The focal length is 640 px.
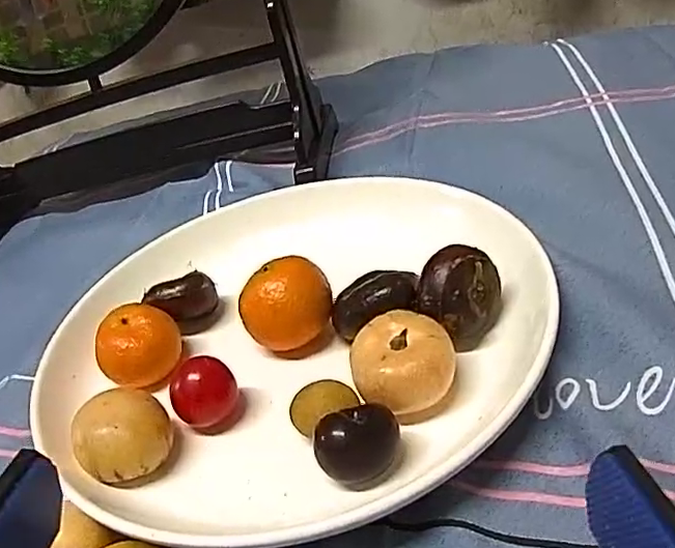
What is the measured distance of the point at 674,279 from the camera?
0.27 m

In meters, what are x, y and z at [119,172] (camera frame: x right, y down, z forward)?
(-0.192, -0.090, 0.535)

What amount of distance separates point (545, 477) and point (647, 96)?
0.33 metres

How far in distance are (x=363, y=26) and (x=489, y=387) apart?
37.41 inches

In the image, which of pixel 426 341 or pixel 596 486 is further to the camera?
pixel 426 341

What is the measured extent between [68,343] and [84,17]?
0.29m

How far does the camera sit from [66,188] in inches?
21.68

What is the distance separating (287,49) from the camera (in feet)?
1.49

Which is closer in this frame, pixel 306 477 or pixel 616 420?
pixel 616 420

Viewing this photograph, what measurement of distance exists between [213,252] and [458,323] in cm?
17.8

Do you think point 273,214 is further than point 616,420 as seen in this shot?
Yes

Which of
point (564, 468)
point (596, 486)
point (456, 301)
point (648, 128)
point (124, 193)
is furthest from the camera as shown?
point (124, 193)

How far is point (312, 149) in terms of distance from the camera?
0.47 meters

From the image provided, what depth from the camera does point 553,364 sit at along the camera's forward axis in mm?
253

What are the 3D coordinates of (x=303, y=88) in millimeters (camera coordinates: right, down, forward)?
(-26, -142, 473)

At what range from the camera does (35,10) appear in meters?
0.46

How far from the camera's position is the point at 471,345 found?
28.0 centimetres

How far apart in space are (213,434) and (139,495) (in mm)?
45

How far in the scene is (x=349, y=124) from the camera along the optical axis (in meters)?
0.53

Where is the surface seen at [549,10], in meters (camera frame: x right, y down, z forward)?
(0.366, -0.453, 0.989)

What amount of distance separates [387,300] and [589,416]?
0.336 feet

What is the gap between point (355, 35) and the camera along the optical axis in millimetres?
1082

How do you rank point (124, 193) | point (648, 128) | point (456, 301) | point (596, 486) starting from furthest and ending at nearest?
point (124, 193)
point (648, 128)
point (456, 301)
point (596, 486)
